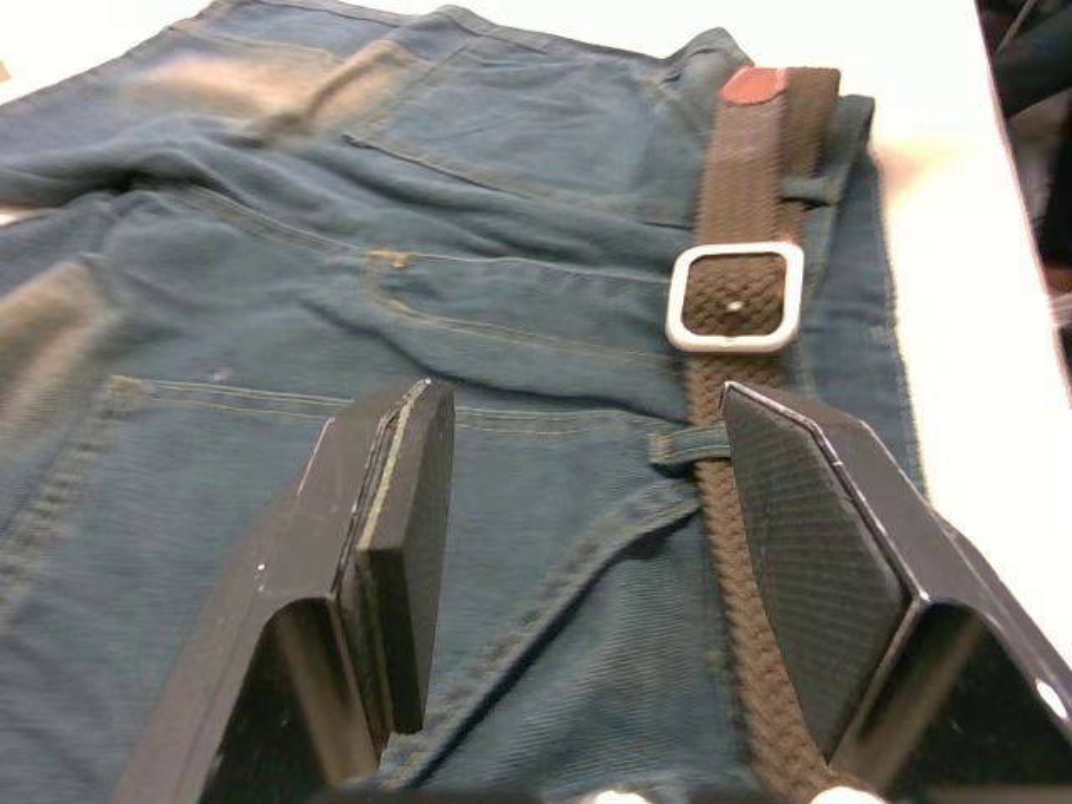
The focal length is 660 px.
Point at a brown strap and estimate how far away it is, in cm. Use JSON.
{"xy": [773, 118], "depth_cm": 29.4}
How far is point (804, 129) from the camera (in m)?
0.29
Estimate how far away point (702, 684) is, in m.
0.16
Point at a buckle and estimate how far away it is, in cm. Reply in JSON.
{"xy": [742, 344], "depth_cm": 21.9}
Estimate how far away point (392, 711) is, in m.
0.07
